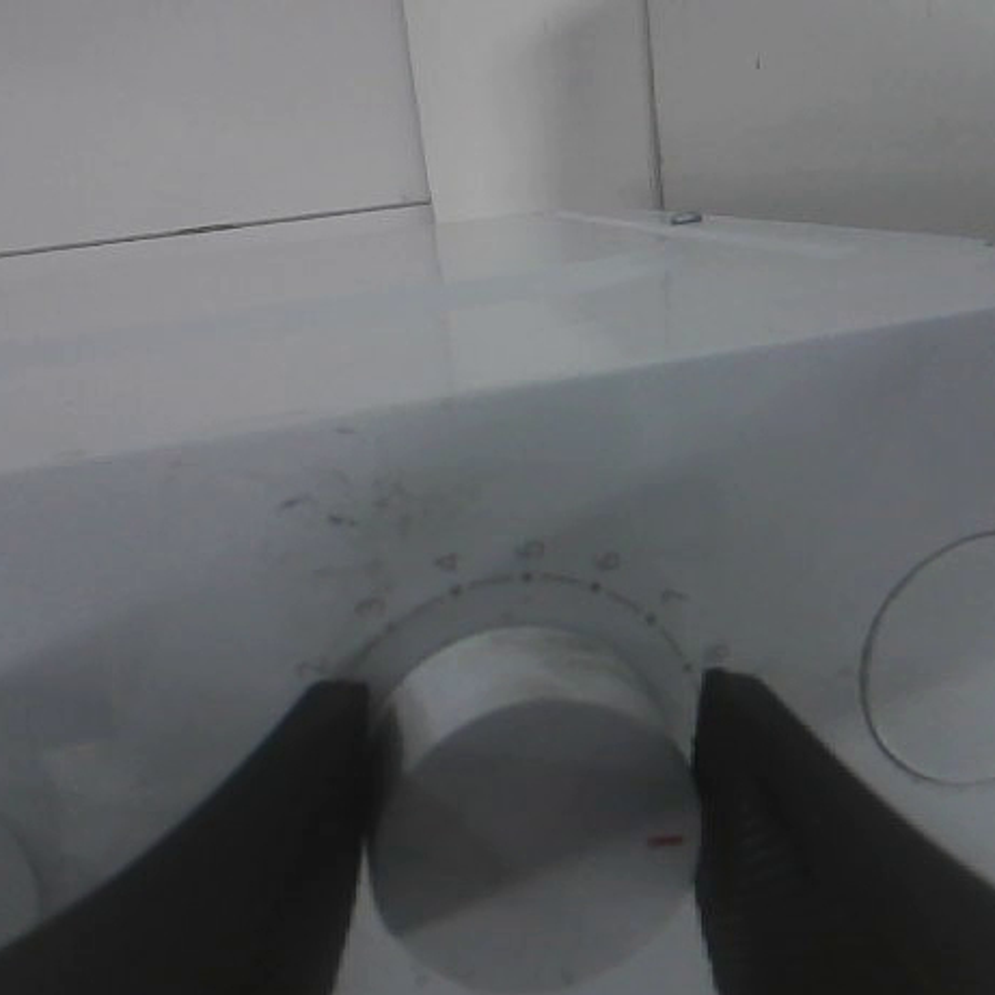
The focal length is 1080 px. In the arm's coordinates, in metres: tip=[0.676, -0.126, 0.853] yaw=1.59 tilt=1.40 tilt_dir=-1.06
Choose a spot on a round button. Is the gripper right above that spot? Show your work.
Round button: pixel (985, 657)
Spot straight below the gripper: (527, 756)
Offset right in the image ≈ -0.006 m, after correcting for the viewing angle (in raw pixels, the point is right of the landing spot)
Offset up in the image ≈ -0.008 m, after correcting for the viewing angle (in raw pixels, the point is above the landing spot)
Image right, in the arm's axes = (cos(yaw), sin(yaw)) = (cos(1.59), sin(1.59)) = (-0.019, 1.000)
Image up, in the arm's axes = (-sin(yaw), cos(yaw)) = (-1.000, -0.019)
Move = offset right × image right + offset up × image up = -0.006 × (-0.019, 1.000) + (-0.008) × (-1.000, -0.019) = (0.008, -0.006) m
Target = tip + move = (0.676, -0.126) + (0.008, -0.006) = (0.684, -0.132) m
Length of the move = √(0.008² + (-0.006)²) = 0.010 m
Lined up (within 0.02 m)? 0.010 < 0.02, so yes
